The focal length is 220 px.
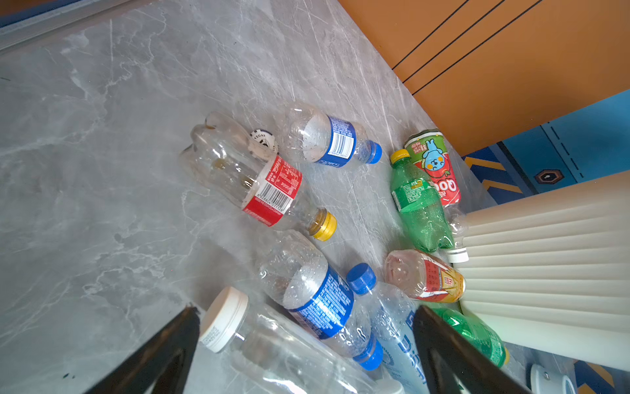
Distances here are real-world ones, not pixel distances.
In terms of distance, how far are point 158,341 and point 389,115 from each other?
455 mm

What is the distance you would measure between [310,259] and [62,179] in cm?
20.4

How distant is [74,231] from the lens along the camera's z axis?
0.544 ft

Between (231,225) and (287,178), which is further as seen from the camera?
(231,225)

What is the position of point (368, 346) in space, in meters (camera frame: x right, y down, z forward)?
(0.061, 0.142, 0.219)

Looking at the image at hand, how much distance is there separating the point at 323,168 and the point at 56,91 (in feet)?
0.870

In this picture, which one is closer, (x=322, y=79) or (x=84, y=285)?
(x=84, y=285)

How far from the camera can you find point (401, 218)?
0.365 m

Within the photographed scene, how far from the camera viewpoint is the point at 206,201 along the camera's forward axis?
219mm

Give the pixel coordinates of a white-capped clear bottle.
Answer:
(272, 344)

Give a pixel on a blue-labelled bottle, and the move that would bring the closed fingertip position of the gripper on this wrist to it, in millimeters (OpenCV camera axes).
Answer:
(317, 300), offset (9, 37, 99)

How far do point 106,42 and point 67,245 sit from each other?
178 millimetres

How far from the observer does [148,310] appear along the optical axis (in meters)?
0.176

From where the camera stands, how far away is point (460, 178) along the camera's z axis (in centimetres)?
51.8

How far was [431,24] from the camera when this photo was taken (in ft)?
1.355

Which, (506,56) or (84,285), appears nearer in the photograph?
(84,285)

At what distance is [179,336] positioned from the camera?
80 millimetres

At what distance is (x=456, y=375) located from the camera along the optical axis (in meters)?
0.070

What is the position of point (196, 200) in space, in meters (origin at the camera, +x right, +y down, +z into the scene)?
(-0.107, 0.006, 0.215)
